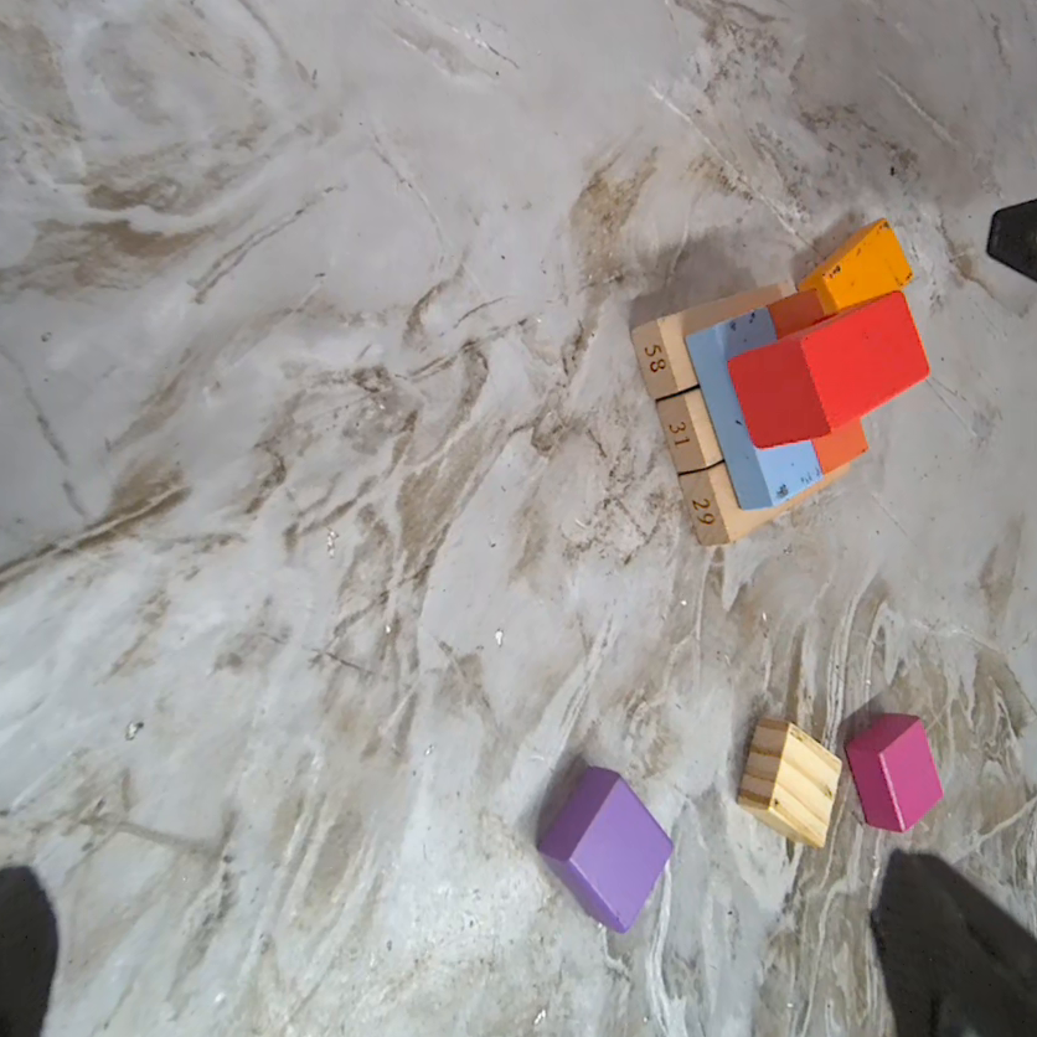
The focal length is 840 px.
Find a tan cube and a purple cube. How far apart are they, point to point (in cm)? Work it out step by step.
Tan cube: pixel (792, 777), depth ≈ 28.8 cm
Purple cube: pixel (605, 845), depth ≈ 24.4 cm
Gap in the image plane ≈ 7.0 cm
Depth gap = 28.8 − 24.4 = 4.4 cm
Straight-line distance = √(gap in the image plane² + depth gap²) = √(7.0² + 4.4²) = 8.3 cm
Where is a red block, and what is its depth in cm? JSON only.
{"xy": [829, 367], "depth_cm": 25.9}
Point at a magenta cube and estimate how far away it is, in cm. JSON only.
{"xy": [891, 770], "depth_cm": 31.4}
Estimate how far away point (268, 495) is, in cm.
22.4
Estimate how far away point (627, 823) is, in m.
0.249
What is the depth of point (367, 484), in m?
0.239
